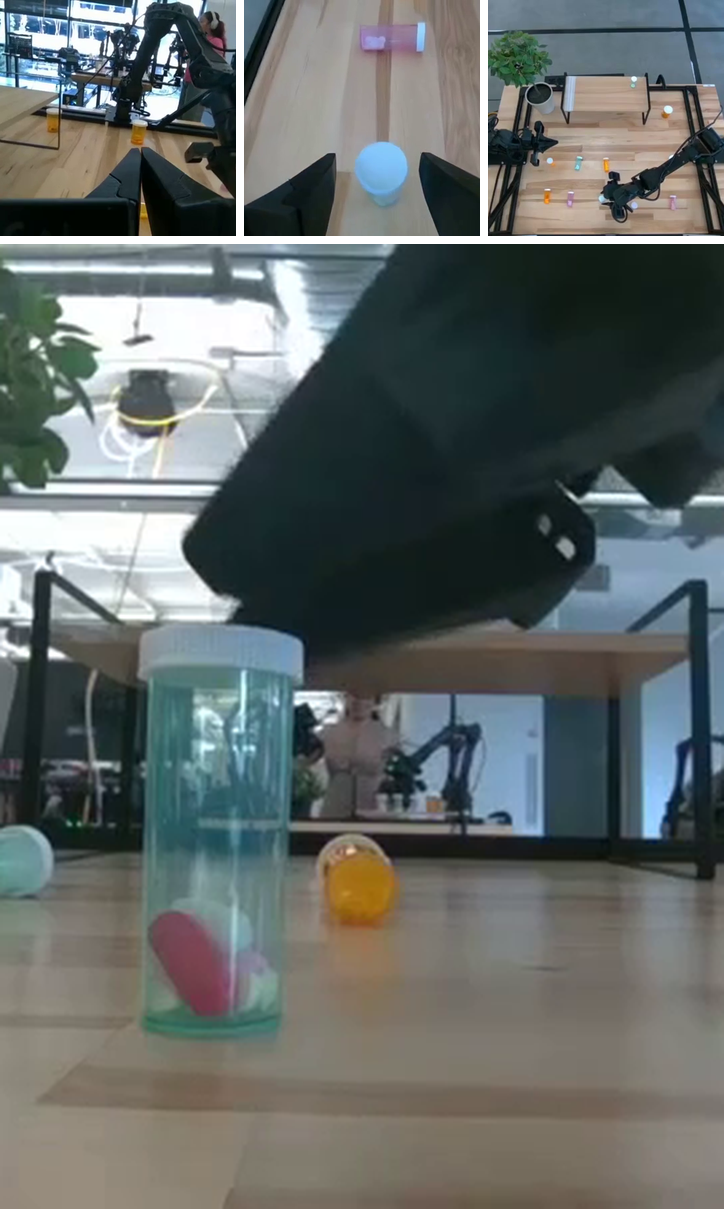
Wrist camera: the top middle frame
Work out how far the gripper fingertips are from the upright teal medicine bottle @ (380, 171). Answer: roughly 0.8 cm
